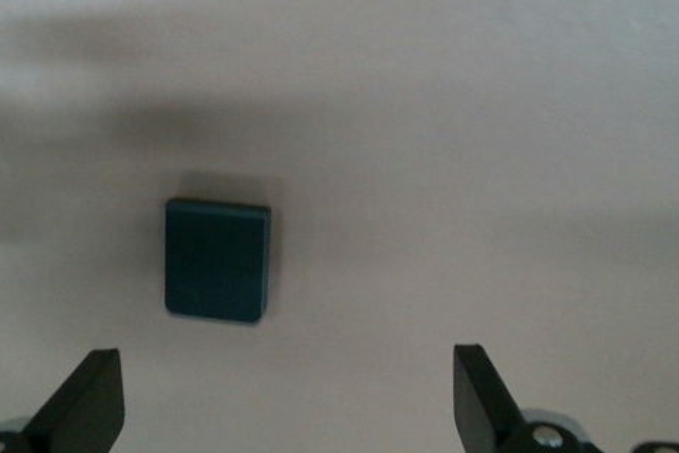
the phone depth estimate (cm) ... 37
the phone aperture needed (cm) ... 7
